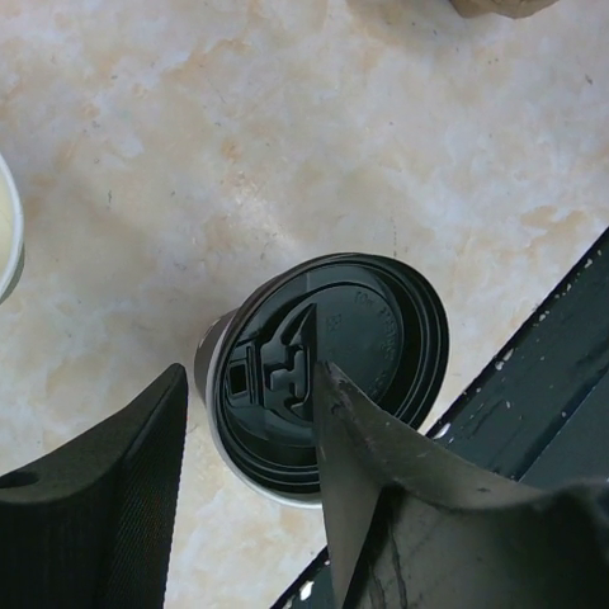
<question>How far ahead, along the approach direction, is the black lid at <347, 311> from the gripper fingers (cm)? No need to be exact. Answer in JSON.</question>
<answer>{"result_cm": 5}</answer>
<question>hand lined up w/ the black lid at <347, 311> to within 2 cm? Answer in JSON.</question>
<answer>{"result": false}</answer>
